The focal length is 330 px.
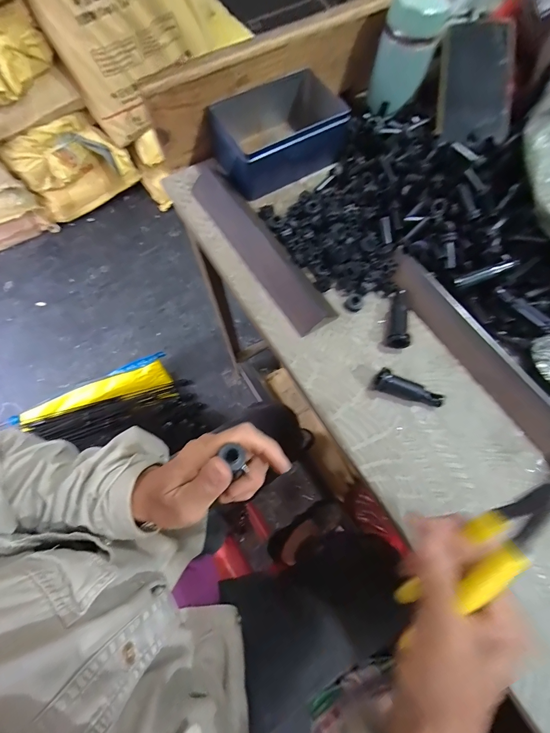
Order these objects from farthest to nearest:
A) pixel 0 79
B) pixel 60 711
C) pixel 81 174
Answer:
pixel 81 174 > pixel 0 79 > pixel 60 711

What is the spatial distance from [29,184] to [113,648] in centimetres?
163.2

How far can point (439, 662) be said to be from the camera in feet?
0.61

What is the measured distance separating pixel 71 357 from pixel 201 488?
1240mm

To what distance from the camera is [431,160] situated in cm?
38.2

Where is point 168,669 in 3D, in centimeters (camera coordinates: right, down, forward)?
(-8.3, 23.7, 25.7)

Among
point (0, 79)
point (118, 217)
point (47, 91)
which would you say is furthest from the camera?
point (118, 217)

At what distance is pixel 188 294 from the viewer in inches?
50.22

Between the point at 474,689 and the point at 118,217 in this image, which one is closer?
the point at 474,689

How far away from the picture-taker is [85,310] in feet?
4.21

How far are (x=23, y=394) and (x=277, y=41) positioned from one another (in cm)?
135.0

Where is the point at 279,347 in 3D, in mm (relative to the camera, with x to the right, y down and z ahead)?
(5, -20, 344)

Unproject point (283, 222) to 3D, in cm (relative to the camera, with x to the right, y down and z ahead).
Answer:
(1.0, -16.8, 38.3)

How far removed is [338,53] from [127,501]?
21.98 inches

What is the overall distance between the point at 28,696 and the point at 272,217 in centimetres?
43.1

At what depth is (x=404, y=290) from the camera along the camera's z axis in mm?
362

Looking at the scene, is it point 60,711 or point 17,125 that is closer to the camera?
point 60,711

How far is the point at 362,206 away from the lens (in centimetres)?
38.8

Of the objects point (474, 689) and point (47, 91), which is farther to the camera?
point (47, 91)

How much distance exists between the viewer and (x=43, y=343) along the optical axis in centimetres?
125.6

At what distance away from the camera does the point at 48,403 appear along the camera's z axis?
1.12 meters

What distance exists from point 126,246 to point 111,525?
4.768ft

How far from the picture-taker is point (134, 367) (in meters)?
1.12
